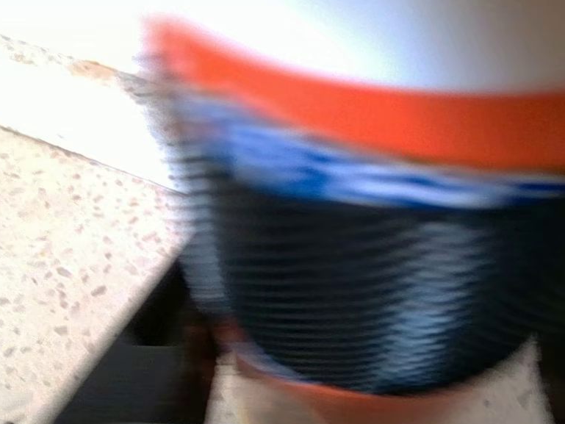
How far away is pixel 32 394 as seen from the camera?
0.504 feet

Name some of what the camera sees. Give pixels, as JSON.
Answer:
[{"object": "bottle", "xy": [390, 283]}]

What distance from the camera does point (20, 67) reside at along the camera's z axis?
0.638 ft

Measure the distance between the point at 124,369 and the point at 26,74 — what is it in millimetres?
157

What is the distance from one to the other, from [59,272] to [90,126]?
0.196 feet

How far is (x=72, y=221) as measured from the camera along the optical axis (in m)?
0.196

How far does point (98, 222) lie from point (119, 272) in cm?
2.7

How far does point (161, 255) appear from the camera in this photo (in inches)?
7.23

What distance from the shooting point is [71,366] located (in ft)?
0.521

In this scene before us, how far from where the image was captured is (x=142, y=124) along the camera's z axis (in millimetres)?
186

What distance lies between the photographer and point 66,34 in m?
0.186

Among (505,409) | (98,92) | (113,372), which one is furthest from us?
(98,92)

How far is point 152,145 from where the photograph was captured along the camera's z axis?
0.192 m

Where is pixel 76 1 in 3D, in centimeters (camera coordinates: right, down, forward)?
(-7.2, -7.4, 17.9)

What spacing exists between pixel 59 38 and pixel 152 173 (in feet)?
0.193

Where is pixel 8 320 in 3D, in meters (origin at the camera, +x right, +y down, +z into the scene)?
(-0.093, 0.037, 0.170)

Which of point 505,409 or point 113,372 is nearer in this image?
point 113,372

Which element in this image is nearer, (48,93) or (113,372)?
(113,372)
